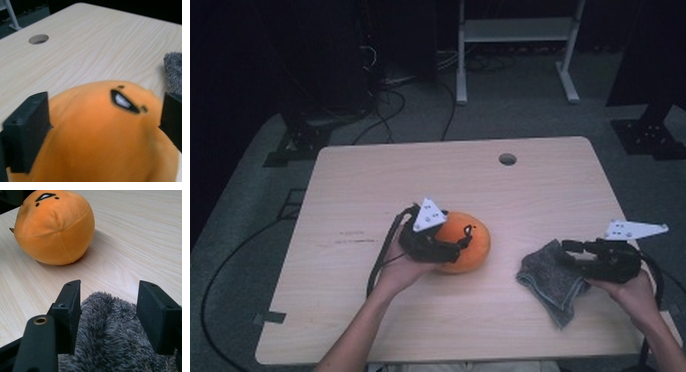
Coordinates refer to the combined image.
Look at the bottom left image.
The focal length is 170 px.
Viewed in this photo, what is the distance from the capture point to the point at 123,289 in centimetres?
21.8

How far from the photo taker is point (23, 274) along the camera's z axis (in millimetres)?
288

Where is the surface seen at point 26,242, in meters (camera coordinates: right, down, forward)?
(-0.089, -0.053, 0.227)

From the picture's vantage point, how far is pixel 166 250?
0.257 meters

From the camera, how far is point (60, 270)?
0.274 m

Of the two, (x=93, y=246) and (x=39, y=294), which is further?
(x=93, y=246)

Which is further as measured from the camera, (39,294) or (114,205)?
(114,205)

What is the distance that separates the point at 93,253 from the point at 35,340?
0.805 feet

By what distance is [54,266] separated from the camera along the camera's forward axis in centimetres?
28.7

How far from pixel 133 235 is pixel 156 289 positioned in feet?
0.798

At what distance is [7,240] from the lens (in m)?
0.400

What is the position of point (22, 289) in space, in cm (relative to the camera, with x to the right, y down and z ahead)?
(-10.7, 1.4, 25.9)

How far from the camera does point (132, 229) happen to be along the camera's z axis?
1.053 feet

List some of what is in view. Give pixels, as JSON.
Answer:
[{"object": "fuzzy cloth", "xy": [111, 341]}]

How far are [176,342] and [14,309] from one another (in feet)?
0.718

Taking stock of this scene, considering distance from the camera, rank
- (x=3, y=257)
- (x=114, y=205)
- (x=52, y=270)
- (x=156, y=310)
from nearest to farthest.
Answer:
(x=156, y=310)
(x=52, y=270)
(x=3, y=257)
(x=114, y=205)

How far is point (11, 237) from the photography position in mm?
410
